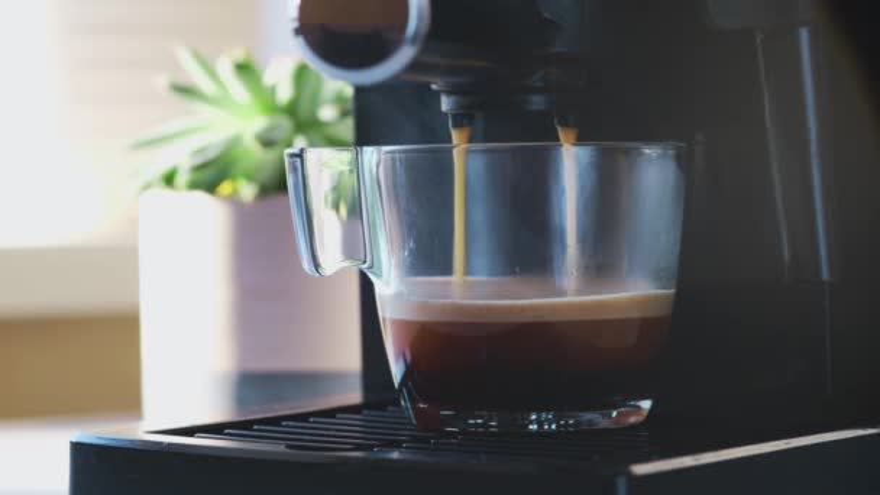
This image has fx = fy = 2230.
depth gap the green plant at x=243, y=123 vs the drip tray at x=416, y=440	33 cm
relative depth the white planter pot at x=232, y=300 wrt the dark coffee liquid at x=527, y=352	25 cm
sensor-to-transparent glass cup at x=507, y=271 distance	53 cm
